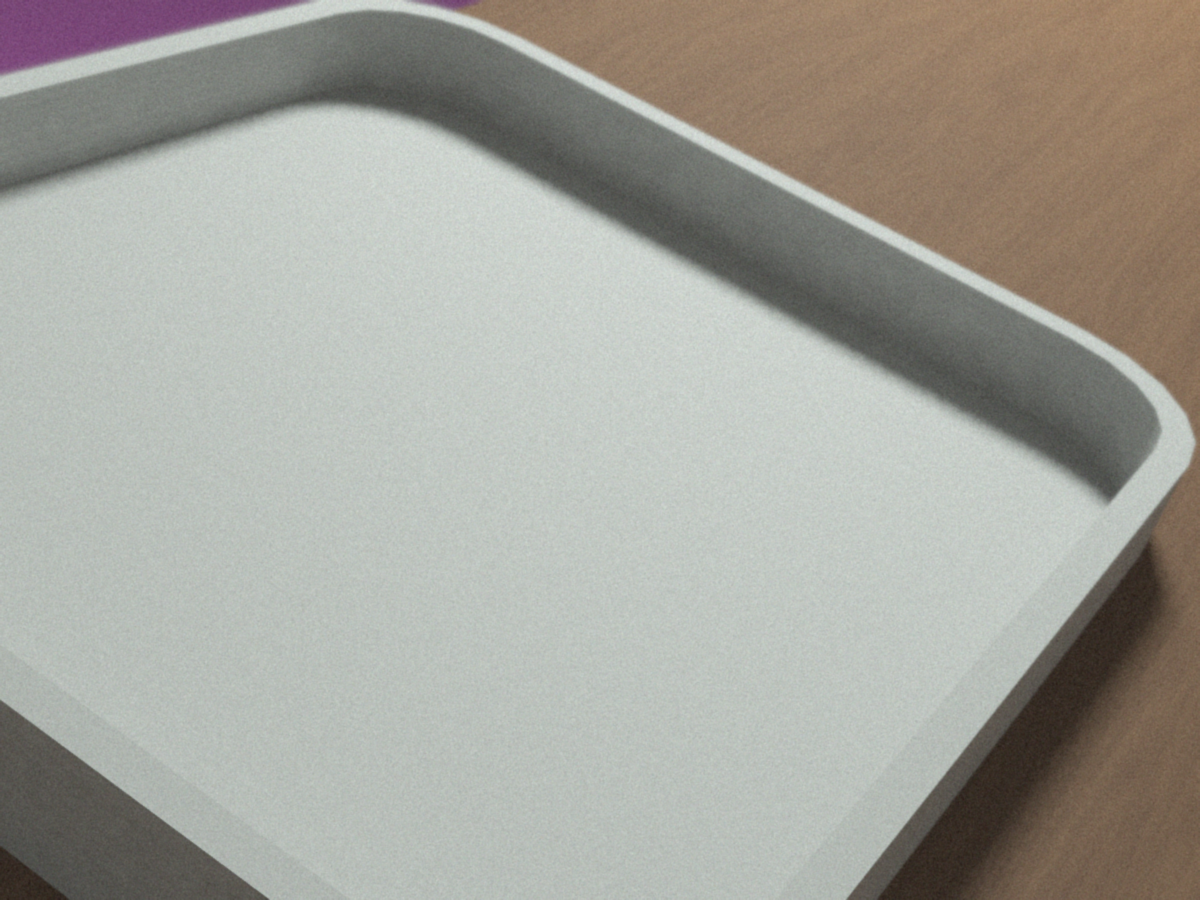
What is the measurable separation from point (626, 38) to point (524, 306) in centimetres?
18.8

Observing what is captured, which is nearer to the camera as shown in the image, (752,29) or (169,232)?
(169,232)

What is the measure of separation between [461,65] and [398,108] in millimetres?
21

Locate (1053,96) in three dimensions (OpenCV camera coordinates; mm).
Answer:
(153, -119, 639)

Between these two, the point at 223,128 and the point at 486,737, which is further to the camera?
the point at 223,128

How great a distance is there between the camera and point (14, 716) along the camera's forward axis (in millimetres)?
242

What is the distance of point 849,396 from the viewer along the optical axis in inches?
16.42

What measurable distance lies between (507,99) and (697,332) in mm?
97

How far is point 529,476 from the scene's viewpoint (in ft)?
1.168

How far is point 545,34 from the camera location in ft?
1.822

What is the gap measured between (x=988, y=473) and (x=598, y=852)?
6.34 inches

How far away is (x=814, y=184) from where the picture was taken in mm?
519

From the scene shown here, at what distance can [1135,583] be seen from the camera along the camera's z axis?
39.1cm

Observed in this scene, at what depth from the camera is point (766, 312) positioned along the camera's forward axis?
1.442 feet

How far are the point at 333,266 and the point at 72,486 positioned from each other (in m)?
0.101

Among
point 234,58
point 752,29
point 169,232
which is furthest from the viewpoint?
point 752,29

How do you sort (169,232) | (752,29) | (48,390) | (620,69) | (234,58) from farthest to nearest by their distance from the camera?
(752,29) > (620,69) > (234,58) > (169,232) > (48,390)

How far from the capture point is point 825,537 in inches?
14.45

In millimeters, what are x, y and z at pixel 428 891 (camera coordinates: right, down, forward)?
(-24, 61, 264)

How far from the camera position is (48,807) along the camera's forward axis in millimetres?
244

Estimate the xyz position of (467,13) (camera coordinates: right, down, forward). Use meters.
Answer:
(-0.038, -0.127, 0.552)

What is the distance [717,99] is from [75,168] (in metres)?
0.211

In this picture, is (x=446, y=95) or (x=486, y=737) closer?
(x=486, y=737)
